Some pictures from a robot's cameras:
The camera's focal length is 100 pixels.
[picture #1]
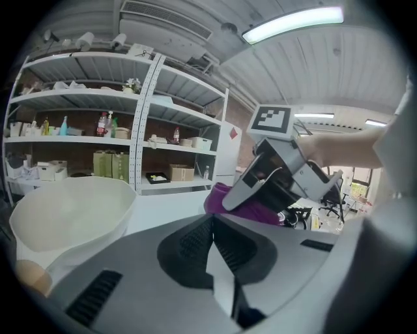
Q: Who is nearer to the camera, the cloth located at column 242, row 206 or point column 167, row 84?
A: cloth located at column 242, row 206
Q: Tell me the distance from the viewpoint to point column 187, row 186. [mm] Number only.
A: 1168
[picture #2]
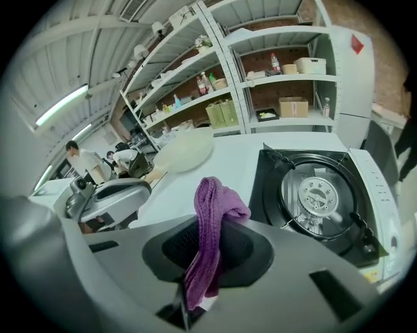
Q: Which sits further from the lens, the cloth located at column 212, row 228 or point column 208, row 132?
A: point column 208, row 132
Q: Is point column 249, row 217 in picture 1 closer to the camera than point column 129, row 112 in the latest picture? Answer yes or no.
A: Yes
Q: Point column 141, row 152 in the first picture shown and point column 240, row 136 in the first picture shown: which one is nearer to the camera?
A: point column 141, row 152 in the first picture shown
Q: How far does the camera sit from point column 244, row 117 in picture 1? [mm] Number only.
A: 2655
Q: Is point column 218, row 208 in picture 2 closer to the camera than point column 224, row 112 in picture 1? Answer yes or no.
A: Yes
